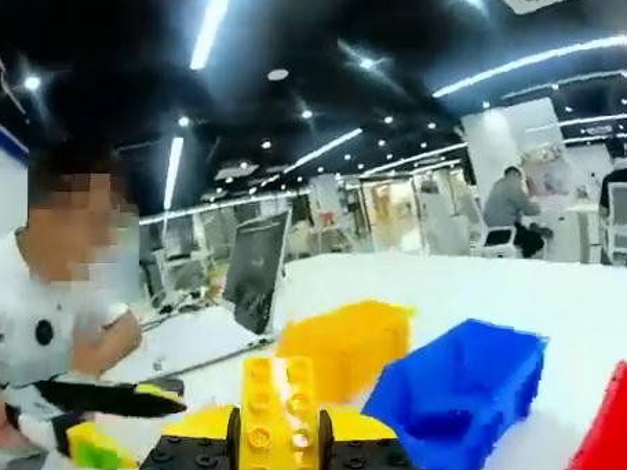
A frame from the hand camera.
### how far is it the green block at 94,458 to the yellow block at 277,425
Report lengths in cm.
~12.6 cm

### how far is it pixel 245,106 to the blue bin at 459,390
Report lengths in cm.
~380.6 cm

### how far is it pixel 178,112 to pixel 290,101
Report lengths in cm.
~142.0 cm

### how far is it pixel 463,265 to pixel 295,91
Report lengths in cm.
~318.3 cm

